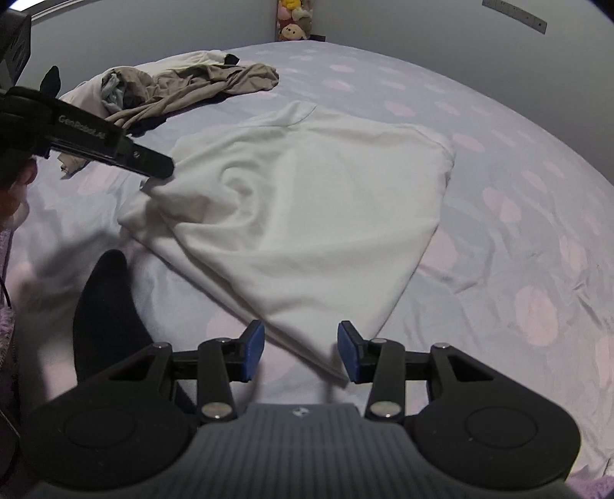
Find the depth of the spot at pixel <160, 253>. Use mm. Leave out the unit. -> 226
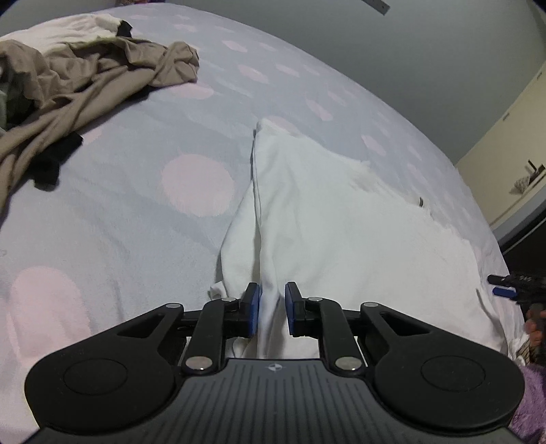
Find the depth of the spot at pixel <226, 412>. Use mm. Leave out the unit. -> 43
